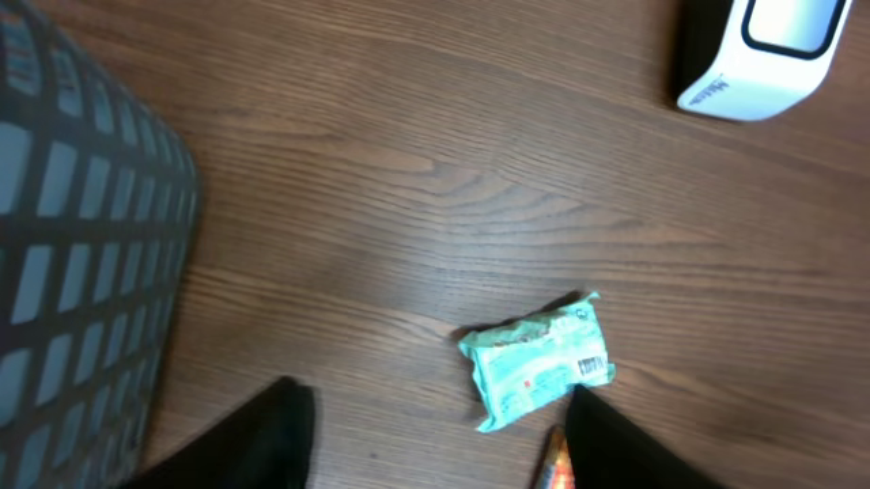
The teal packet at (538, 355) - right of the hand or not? yes
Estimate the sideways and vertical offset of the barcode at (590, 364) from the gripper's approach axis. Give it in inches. 4.9 in to the right; 6.7 in down
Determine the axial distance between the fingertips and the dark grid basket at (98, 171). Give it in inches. about 3.7 in
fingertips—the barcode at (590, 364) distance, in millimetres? about 293 mm
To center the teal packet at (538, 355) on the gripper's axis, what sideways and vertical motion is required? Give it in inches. 3.1 in to the right; 6.0 in down
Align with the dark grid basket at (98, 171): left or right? left
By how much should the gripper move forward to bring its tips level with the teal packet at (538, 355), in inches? about 7.8 in
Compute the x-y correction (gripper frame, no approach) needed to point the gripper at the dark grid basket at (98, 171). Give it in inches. 5.2 in to the left; 0.9 in up
